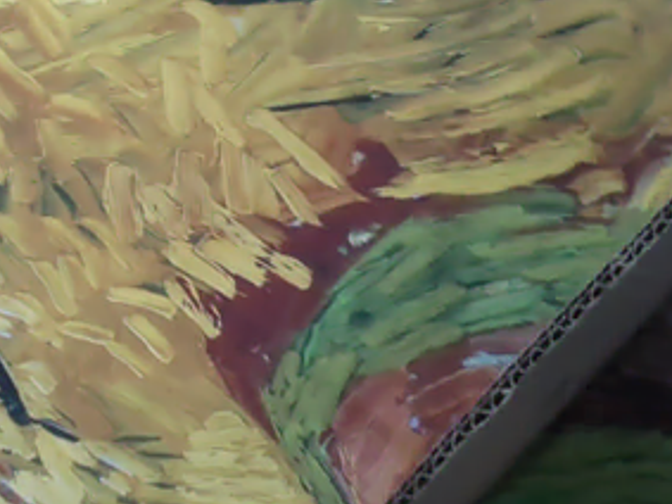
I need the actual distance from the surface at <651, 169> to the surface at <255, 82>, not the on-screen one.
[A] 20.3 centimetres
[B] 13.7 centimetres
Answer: [A]
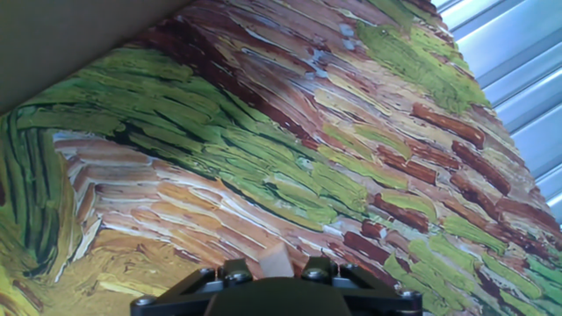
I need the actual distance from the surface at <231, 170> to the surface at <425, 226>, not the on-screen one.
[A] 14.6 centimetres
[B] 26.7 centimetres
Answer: [A]
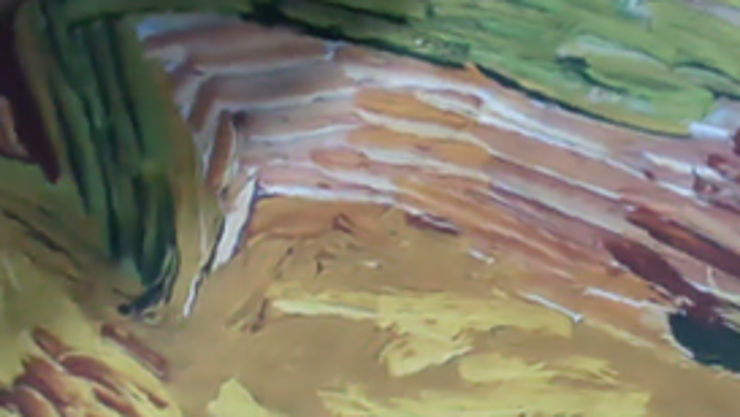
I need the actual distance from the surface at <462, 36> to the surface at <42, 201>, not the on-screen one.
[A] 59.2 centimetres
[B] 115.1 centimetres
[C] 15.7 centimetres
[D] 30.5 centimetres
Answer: [C]
